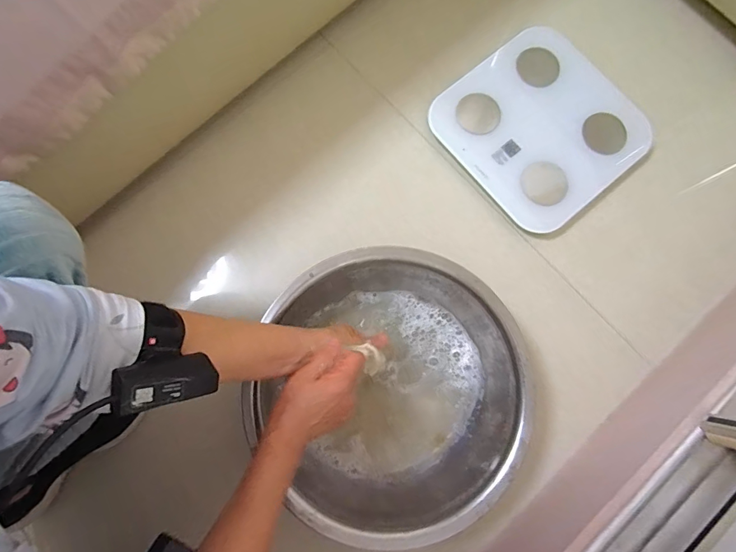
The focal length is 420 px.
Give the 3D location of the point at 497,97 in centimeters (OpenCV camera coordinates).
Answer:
(20.2, -28.0, 65.5)

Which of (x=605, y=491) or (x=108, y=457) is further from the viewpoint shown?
(x=108, y=457)

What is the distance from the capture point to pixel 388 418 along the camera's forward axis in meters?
0.578

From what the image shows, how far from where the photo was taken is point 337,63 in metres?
0.699

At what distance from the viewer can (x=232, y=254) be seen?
64.9 centimetres

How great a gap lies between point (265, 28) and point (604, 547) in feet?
2.448

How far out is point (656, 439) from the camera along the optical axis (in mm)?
488

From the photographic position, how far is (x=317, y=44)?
705mm

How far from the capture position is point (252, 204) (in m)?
0.656

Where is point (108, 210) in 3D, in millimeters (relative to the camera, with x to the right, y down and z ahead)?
(-394, -99, 635)

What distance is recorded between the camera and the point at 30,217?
29.8 cm

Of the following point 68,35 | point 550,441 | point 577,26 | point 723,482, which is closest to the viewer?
point 68,35

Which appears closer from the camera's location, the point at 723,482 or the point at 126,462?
the point at 723,482

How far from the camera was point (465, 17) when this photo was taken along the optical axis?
0.755 m

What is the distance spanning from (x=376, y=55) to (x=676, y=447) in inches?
27.89

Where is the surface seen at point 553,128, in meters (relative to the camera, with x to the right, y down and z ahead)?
(0.286, -0.228, 0.645)

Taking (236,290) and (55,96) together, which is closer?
(55,96)

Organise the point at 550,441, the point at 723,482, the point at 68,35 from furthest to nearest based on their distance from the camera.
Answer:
the point at 550,441, the point at 723,482, the point at 68,35

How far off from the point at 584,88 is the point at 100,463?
0.935 metres

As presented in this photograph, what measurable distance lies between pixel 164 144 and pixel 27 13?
242mm

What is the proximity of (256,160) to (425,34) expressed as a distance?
1.249 feet

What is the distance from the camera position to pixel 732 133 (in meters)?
0.699

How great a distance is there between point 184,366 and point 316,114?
49.5 cm
